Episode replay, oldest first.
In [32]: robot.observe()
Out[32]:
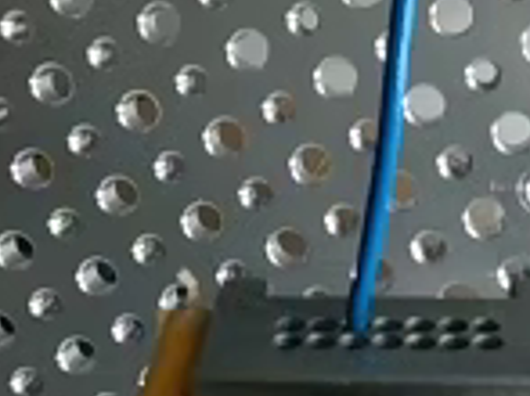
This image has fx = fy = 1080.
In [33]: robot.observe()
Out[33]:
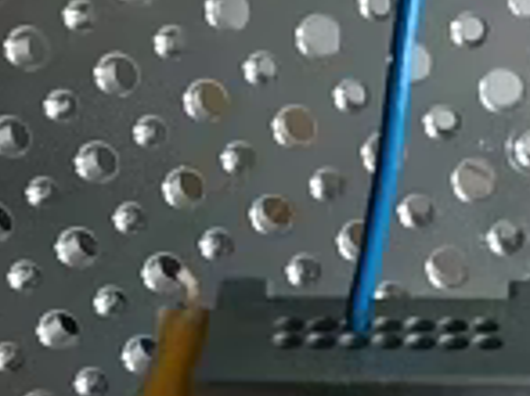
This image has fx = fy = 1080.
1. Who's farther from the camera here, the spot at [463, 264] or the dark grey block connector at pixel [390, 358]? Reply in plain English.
The spot at [463, 264] is the more distant one.
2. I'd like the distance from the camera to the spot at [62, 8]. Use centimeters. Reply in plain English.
Close to 23.7 centimetres.
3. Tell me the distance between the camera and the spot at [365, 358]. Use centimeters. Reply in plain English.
Its depth is about 11.4 centimetres.
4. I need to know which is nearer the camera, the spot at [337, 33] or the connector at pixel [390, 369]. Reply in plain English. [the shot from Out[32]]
That's the connector at pixel [390, 369].
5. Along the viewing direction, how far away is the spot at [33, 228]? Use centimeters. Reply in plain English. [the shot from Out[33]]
Around 24.8 centimetres.
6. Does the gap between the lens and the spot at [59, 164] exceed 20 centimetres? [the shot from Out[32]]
Yes
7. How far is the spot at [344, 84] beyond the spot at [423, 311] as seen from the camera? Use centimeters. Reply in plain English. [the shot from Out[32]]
11.2 centimetres.
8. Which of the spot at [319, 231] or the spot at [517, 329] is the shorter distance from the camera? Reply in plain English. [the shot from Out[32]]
The spot at [517, 329] is nearer.
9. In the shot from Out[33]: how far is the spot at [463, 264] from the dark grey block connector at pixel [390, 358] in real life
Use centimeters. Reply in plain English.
About 12.2 centimetres apart.
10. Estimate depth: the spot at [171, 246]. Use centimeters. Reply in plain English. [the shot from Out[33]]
It's about 24.3 centimetres away.
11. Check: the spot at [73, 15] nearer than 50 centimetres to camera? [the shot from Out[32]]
Yes
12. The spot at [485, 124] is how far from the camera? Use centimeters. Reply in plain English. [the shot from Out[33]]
That's 22.5 centimetres.
